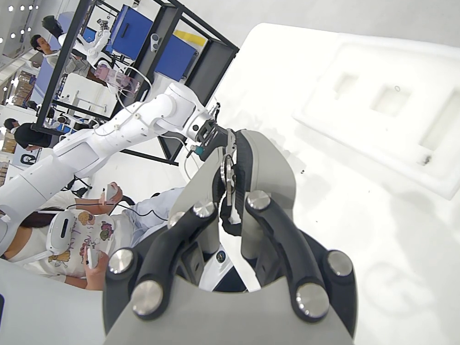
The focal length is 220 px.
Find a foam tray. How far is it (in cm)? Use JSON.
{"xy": [411, 110], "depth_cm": 33.4}
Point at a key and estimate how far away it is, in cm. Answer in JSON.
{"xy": [227, 170], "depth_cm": 11.0}
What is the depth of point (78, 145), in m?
0.54
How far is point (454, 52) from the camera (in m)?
0.30
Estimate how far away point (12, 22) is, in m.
4.52
